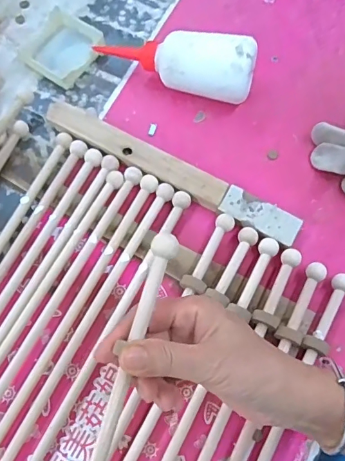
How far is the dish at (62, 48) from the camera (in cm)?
49.7
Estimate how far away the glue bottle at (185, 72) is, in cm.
46.7
